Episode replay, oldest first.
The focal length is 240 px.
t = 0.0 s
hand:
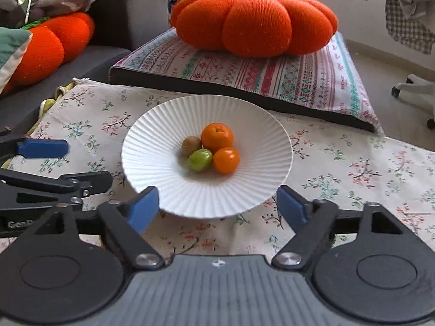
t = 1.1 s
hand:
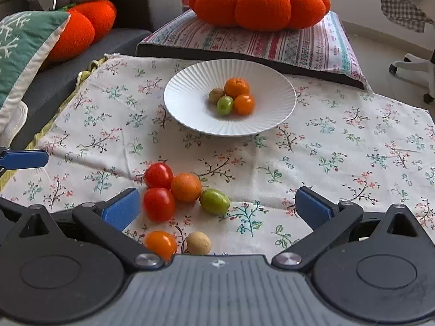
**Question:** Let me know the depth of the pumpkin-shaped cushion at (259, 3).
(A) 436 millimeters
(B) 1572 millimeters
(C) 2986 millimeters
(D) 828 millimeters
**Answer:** (A)

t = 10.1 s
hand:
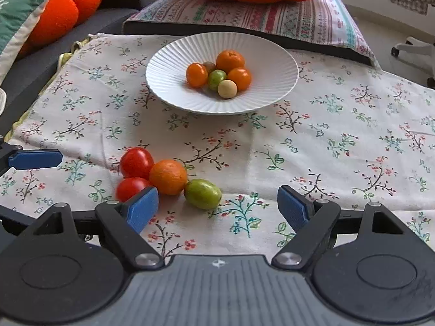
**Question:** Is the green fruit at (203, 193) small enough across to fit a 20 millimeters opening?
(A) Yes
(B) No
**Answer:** (B)

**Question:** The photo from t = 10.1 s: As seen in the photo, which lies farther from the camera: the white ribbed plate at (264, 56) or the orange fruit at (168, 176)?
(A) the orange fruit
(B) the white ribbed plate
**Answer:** (B)

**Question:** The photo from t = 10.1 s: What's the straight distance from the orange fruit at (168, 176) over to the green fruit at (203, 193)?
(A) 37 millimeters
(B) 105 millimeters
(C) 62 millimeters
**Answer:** (A)

